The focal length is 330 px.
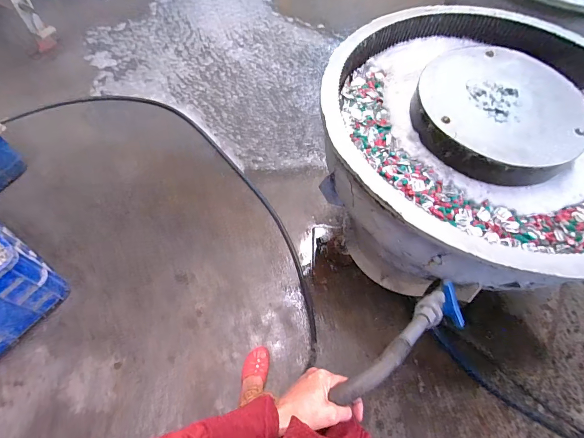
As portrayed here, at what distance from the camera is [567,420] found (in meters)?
1.243

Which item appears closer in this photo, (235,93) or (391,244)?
(391,244)

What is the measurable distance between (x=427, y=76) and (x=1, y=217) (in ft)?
6.564

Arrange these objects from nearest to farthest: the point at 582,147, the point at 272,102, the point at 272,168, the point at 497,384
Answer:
1. the point at 582,147
2. the point at 497,384
3. the point at 272,168
4. the point at 272,102

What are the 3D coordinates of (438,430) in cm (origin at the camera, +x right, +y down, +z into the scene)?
(55.9, 80.9, 125.6)

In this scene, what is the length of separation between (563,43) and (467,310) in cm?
105.3

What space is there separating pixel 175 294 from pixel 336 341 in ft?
2.406

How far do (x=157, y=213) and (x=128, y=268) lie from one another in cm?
33.4

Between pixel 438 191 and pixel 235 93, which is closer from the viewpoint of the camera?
pixel 438 191

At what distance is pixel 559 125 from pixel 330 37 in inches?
82.99

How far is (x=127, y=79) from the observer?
2.271 meters

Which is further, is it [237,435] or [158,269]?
[158,269]

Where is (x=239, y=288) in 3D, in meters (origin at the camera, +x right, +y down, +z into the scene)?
(-0.237, 0.313, 1.482)

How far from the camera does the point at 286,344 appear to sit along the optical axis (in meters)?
1.385

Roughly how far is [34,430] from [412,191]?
1.544 meters

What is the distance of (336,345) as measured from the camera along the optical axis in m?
1.399

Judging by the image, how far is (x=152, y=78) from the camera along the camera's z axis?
2.284 meters

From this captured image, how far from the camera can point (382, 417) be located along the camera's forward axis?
126.3cm

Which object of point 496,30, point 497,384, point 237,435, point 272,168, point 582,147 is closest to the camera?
point 237,435

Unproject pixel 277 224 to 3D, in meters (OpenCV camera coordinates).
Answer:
(-0.074, 0.029, 1.673)

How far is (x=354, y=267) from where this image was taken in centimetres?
151.9

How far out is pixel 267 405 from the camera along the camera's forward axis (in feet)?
1.303

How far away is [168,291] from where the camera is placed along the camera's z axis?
1468mm
